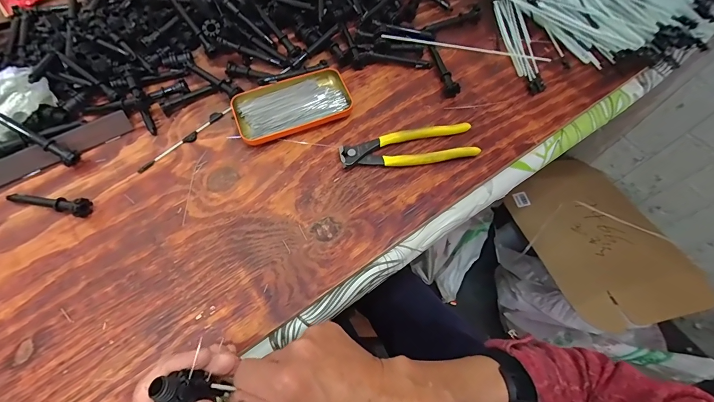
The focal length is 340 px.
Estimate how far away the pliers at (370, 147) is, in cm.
41.1
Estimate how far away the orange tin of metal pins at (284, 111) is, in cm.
43.5
